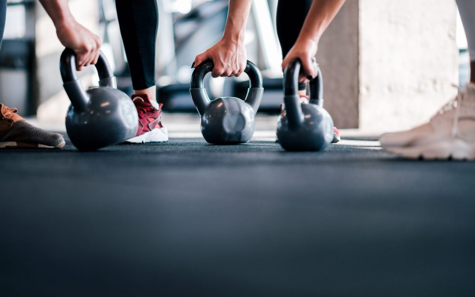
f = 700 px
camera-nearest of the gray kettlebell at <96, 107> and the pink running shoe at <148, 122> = the gray kettlebell
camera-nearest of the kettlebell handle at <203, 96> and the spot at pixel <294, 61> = the spot at pixel <294, 61>
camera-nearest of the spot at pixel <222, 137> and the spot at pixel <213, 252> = the spot at pixel <213, 252>
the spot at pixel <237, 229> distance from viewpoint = 1.08 m
